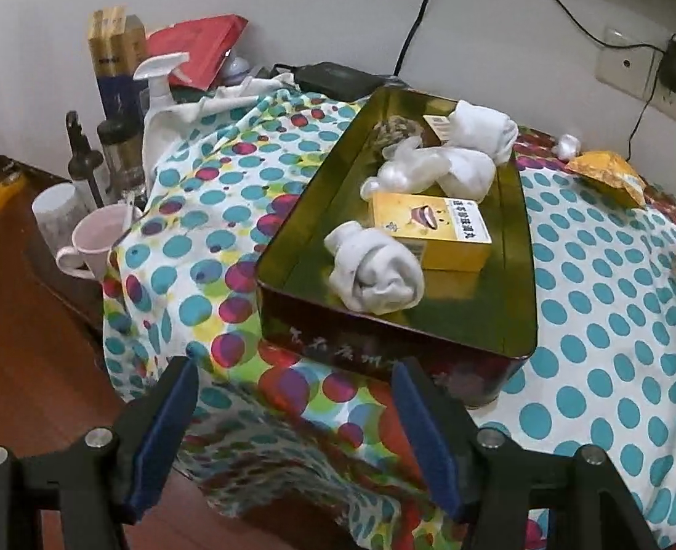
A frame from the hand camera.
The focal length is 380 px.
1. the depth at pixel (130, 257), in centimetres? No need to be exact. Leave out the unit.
27
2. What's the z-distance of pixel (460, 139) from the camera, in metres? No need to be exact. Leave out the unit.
0.31
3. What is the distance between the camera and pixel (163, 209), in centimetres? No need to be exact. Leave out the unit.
31
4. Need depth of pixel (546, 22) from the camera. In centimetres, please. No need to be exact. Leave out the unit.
38
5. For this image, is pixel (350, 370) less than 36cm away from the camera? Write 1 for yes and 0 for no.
1
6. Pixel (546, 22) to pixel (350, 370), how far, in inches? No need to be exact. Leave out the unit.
21
